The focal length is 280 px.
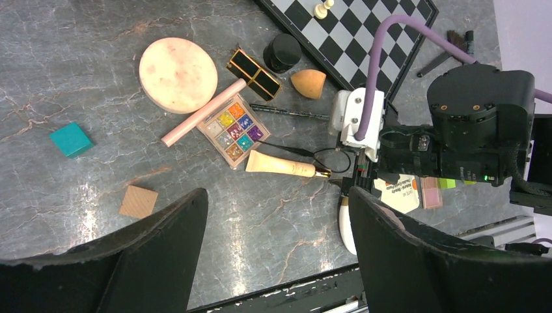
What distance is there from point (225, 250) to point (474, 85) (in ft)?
1.012

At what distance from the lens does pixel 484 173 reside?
0.858 feet

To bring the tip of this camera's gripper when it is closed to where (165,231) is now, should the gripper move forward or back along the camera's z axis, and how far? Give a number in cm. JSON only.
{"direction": "back", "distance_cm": 5.7}

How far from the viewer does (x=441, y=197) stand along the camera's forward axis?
539 mm

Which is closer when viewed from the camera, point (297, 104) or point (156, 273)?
point (156, 273)

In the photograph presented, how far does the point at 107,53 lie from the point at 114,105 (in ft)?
0.194

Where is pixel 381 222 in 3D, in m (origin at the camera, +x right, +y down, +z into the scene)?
(0.035, 0.023, 0.098)

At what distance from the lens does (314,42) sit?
0.415 metres

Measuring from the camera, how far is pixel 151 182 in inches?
12.51

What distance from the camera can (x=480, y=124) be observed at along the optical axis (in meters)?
0.216

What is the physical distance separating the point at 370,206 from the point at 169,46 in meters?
0.309

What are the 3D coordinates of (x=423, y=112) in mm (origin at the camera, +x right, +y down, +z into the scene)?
(281, -88, 548)

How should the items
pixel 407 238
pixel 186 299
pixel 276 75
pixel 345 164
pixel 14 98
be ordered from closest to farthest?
pixel 407 238 < pixel 186 299 < pixel 14 98 < pixel 276 75 < pixel 345 164

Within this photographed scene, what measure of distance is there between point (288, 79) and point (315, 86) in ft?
0.152

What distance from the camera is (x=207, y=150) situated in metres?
0.350

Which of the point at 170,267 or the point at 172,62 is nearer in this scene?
the point at 170,267

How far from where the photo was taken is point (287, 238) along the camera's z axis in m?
0.389

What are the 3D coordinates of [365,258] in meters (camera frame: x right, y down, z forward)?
(0.035, 0.042, 0.117)

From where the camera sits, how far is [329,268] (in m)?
0.416

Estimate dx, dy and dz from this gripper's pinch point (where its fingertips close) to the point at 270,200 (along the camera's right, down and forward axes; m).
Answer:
(-0.011, 0.040, 0.234)

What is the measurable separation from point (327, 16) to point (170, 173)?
0.326m

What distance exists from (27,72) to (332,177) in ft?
1.265

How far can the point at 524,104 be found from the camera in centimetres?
19.7

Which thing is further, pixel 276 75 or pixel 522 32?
pixel 522 32

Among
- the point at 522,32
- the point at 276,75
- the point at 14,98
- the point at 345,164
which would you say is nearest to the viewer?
the point at 14,98

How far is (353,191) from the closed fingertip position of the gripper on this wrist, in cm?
4.0

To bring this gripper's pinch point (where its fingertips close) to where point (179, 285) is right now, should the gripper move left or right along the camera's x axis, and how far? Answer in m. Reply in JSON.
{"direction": "left", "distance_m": 0.036}
